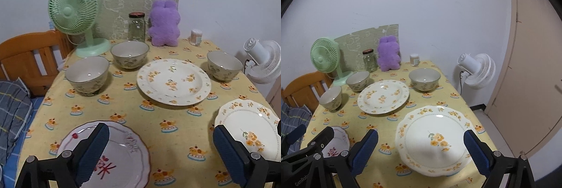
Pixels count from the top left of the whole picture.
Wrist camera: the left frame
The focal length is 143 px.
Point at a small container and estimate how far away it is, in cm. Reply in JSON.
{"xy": [196, 37], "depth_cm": 63.8}
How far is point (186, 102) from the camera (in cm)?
32.3
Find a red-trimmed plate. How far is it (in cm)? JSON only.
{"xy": [117, 166], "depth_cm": 21.9}
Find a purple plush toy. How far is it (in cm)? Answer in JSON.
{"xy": [164, 22], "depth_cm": 57.1}
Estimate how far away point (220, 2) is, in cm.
62.2
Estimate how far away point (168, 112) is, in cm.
33.7
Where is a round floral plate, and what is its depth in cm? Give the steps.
Location: (173, 80)
Edge pixels: (136, 78), (211, 86)
Size in the image = √((211 - 136)² + (86 - 78)²) = 75 px
Physical size ≈ 20.3 cm
Depth = focal length · physical size / size in the image = 143 · 20.3 / 75 = 38.7 cm
